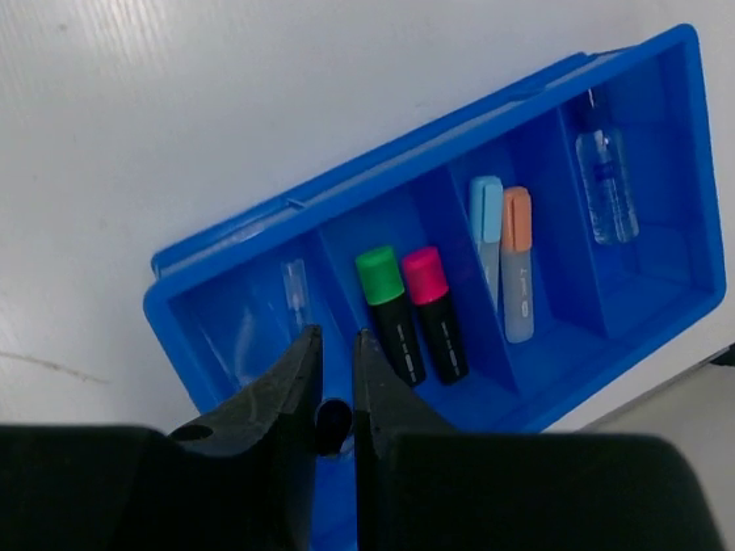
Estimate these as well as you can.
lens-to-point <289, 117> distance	0.307m
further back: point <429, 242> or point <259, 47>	Point <429, 242>
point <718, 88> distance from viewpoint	0.440m
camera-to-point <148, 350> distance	0.307m
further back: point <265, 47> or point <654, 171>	Point <654, 171>
